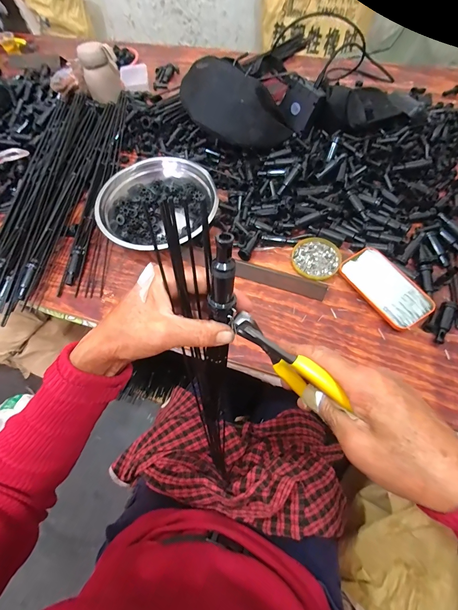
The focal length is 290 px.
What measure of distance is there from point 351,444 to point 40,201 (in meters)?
0.680

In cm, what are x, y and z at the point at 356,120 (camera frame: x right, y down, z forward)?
(25.3, -36.7, 58.2)

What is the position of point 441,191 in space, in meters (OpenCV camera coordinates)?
(0.417, -0.223, 0.575)

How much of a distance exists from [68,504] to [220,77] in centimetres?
133.7

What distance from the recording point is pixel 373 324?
0.467 metres

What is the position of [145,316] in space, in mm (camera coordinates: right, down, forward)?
(-69, 10, 242)

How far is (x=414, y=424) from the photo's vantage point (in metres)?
0.182

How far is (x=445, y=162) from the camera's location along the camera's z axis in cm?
59.4

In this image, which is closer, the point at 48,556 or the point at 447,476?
the point at 447,476

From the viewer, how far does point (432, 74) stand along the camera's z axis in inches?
29.72

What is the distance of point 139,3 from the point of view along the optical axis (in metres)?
1.560

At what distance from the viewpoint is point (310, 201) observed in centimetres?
55.1

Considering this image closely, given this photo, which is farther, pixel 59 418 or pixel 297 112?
pixel 297 112

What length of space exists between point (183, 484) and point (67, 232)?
0.509 metres

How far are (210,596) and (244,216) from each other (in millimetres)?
548

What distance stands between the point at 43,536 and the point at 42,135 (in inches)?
47.08

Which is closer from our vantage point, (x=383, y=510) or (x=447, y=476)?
(x=447, y=476)

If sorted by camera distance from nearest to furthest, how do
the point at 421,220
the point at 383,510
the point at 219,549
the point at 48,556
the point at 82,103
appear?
the point at 219,549
the point at 421,220
the point at 383,510
the point at 82,103
the point at 48,556

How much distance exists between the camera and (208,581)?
0.323 metres

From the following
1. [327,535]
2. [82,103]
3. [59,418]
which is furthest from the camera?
[82,103]

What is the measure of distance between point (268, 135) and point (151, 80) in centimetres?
48.8

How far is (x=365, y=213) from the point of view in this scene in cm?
54.4

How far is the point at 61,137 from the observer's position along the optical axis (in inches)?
25.90
